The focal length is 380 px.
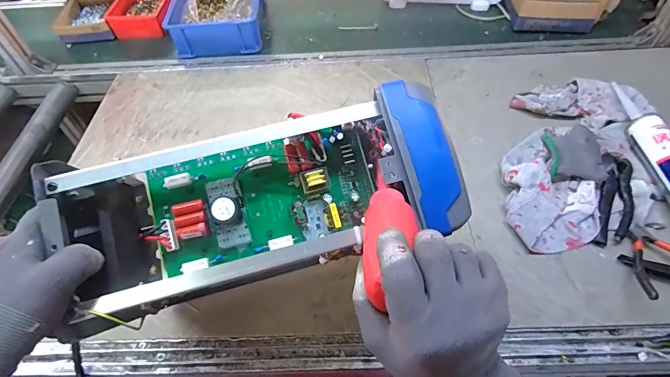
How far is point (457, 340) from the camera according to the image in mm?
223

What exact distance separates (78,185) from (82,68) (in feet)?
2.611

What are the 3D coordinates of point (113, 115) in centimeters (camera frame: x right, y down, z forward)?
(-47.0, -15.5, 81.1)

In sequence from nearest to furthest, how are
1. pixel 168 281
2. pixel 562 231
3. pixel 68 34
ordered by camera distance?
pixel 168 281, pixel 562 231, pixel 68 34

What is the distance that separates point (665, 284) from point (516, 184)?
0.763ft

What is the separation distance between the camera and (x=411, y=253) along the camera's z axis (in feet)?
0.774

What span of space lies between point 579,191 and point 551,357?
0.262 meters

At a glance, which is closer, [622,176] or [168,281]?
[168,281]

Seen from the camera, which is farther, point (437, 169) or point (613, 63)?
point (613, 63)

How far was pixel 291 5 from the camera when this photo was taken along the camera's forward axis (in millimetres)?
1086

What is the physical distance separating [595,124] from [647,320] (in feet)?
1.183

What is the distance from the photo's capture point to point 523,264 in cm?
55.2

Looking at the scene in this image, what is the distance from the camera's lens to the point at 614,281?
534mm

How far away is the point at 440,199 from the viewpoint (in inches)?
13.18

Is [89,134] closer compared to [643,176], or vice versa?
[643,176]

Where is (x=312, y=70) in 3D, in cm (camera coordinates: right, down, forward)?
(-5.2, -26.8, 87.3)

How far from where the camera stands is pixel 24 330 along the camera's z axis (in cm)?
26.8

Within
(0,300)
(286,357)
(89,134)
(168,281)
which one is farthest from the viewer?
(89,134)

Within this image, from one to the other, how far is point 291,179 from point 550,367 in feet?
1.339

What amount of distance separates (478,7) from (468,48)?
0.623ft

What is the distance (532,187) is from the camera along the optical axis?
59.4 cm

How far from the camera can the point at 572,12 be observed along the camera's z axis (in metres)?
0.877

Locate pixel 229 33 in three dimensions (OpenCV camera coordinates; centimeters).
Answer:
(-24.6, -35.9, 88.8)
